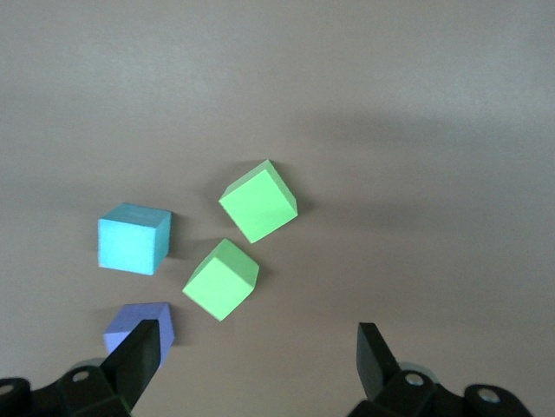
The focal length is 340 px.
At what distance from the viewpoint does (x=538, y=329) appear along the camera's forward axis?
0.479 metres

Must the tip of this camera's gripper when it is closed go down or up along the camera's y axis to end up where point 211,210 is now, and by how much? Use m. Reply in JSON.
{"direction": "up", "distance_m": 0.064}

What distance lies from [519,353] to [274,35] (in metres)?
0.551

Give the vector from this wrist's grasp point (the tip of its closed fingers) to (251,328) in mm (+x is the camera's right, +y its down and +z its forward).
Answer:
(-31, 102, 309)

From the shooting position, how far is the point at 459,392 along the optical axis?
51.3 cm

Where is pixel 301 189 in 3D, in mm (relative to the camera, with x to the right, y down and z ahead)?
(26, -27, 411)

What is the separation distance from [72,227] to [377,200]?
38.6 centimetres

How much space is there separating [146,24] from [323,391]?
1.767ft

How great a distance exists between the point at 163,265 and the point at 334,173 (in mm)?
251

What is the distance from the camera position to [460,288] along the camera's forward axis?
1.497 ft

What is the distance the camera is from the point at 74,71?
0.366 m

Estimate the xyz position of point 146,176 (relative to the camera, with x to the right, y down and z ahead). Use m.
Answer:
(-0.162, -0.043, 0.405)

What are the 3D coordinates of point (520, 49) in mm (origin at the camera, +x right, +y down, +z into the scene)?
(262, -177, 364)

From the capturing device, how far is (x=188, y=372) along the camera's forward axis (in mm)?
497

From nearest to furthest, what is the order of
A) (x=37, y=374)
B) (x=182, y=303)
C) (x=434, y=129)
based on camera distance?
1. (x=434, y=129)
2. (x=182, y=303)
3. (x=37, y=374)

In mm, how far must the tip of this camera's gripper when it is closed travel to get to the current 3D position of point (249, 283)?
224

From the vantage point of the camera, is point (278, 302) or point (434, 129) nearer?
point (434, 129)

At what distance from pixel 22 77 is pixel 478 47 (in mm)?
500

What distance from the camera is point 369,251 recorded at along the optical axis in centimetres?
43.8

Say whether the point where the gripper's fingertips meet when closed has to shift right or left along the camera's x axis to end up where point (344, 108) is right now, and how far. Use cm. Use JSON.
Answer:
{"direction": "right", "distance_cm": 8.4}

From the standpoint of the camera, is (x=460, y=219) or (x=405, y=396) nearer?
(x=405, y=396)

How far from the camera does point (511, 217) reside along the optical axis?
0.425 meters

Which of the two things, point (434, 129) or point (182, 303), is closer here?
point (434, 129)

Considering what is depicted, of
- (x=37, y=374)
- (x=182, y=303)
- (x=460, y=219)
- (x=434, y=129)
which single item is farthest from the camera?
(x=37, y=374)

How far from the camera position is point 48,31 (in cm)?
35.4

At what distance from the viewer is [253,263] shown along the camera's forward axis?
43.4cm

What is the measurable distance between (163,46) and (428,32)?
0.937 ft
